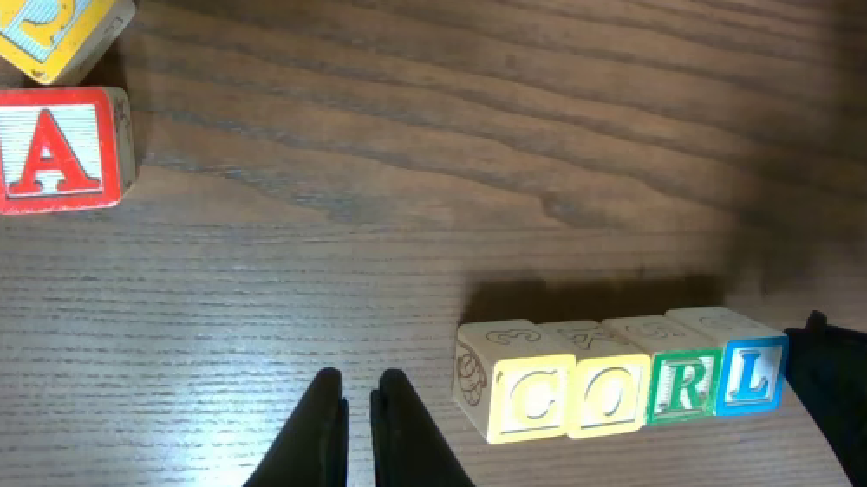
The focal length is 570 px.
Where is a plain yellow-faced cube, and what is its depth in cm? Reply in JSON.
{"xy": [515, 363], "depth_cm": 18.2}
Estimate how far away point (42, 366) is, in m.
0.17
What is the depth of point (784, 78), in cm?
22.2
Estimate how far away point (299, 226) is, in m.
0.19
